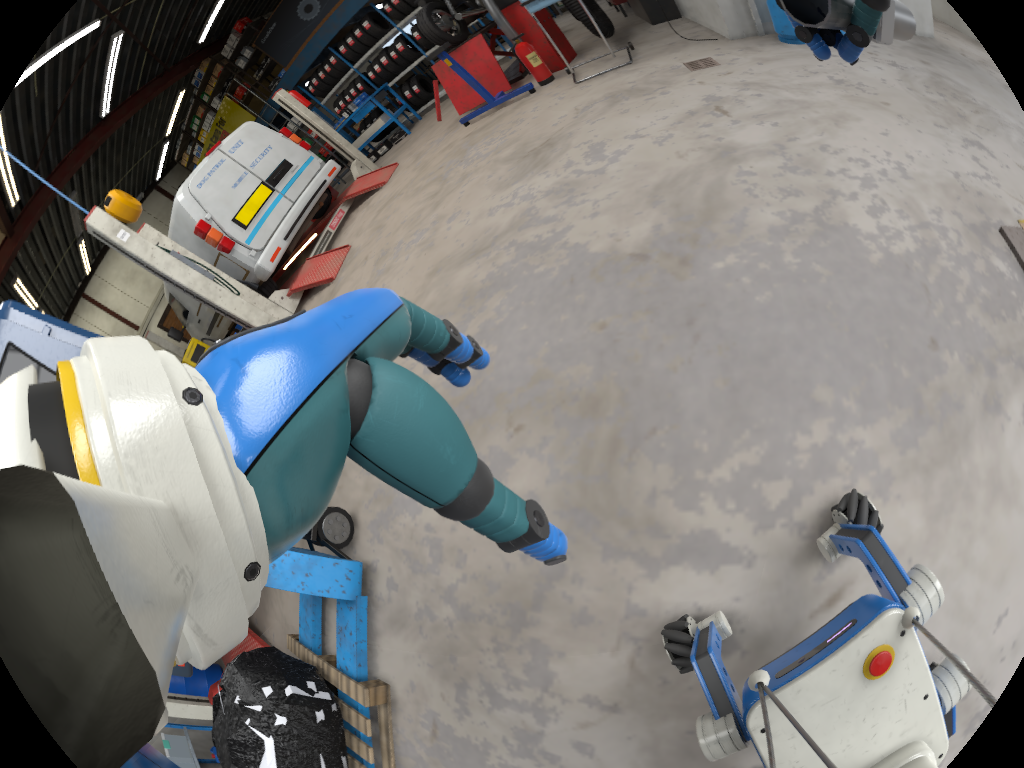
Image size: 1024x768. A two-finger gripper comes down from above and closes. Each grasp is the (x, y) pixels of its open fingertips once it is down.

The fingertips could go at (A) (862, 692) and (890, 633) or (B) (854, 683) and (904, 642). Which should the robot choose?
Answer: A

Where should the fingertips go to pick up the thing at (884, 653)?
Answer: [[868, 692], [891, 633]]

